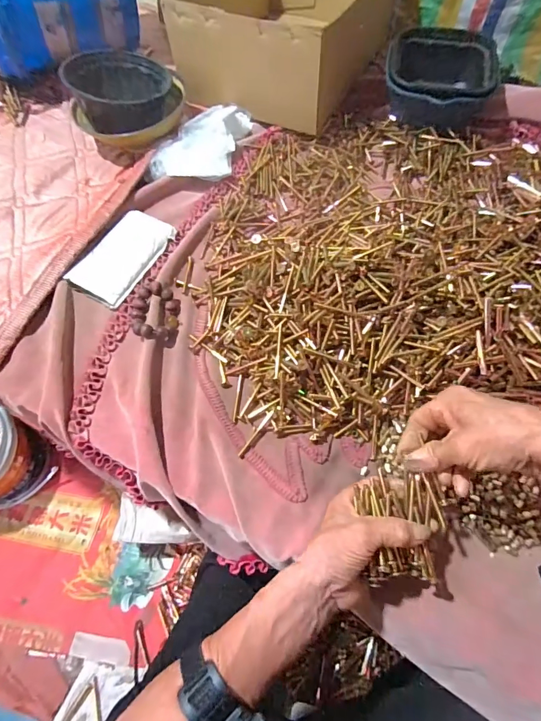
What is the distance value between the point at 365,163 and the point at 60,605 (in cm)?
103.5

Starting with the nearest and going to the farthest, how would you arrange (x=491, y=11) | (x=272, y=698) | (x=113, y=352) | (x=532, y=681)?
(x=532, y=681) < (x=113, y=352) < (x=272, y=698) < (x=491, y=11)

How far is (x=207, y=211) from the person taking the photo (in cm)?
62.8

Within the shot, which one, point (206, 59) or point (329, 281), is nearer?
point (329, 281)

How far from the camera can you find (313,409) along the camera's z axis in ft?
1.56

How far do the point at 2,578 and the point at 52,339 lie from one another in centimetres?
61.2

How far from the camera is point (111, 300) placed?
21.83 inches

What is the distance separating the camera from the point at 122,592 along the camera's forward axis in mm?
802

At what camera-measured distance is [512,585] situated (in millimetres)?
409

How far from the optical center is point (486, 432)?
32.2 centimetres

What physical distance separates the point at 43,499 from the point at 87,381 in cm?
55.9

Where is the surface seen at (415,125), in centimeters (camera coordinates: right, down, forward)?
(26.7, -43.3, 72.7)

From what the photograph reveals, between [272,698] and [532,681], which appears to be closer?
[532,681]

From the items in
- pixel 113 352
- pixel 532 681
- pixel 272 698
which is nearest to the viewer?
pixel 532 681

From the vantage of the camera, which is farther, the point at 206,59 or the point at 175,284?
the point at 206,59

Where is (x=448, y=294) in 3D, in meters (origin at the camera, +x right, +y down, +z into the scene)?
(0.224, -0.083, 0.494)

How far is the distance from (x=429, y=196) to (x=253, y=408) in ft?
1.52

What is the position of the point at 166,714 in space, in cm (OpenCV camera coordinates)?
(-8.2, 28.0, 31.2)

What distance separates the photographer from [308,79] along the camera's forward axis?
0.62 m

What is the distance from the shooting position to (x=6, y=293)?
1.819 ft

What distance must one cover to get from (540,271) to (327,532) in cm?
46.2

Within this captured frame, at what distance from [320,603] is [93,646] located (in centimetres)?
67.3

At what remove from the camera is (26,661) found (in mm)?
748
